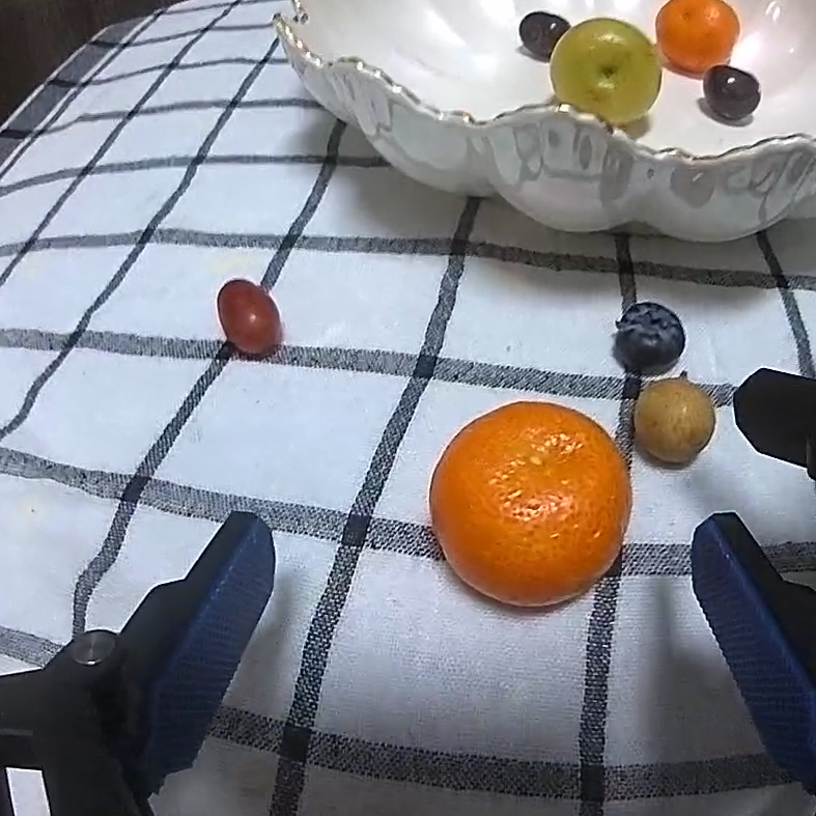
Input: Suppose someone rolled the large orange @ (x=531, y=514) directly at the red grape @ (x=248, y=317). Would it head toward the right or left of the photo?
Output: left
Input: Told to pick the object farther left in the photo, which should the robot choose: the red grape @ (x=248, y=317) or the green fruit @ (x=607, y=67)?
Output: the red grape
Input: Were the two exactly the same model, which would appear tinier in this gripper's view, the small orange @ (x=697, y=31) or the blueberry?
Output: the small orange
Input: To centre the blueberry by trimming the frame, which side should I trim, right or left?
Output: left
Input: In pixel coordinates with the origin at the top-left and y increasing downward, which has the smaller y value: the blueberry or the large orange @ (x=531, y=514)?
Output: the blueberry
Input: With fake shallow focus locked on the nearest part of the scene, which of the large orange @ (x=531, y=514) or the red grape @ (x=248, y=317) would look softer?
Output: the red grape
